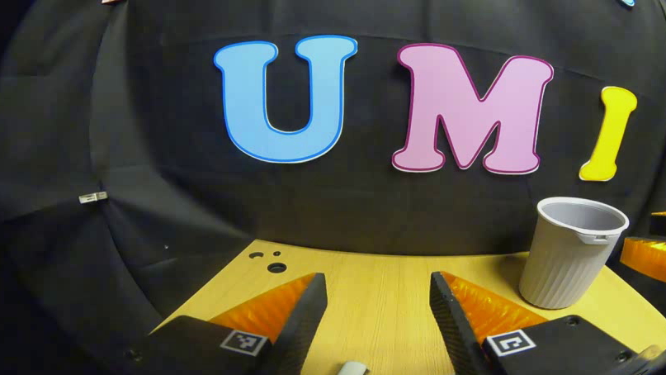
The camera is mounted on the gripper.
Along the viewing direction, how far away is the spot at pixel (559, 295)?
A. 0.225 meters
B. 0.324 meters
B. 0.324 meters
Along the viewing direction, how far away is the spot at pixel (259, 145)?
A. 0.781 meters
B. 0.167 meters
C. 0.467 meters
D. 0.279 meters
C. 0.467 meters
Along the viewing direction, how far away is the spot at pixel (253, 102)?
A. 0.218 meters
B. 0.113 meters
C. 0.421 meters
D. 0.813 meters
C. 0.421 meters
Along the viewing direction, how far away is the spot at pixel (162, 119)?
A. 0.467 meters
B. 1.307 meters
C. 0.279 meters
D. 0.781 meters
A. 0.467 meters
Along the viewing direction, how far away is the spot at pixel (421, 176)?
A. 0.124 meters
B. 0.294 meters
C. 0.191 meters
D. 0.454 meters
D. 0.454 meters
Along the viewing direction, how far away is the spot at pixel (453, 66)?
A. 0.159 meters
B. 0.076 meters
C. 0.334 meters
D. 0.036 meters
C. 0.334 meters
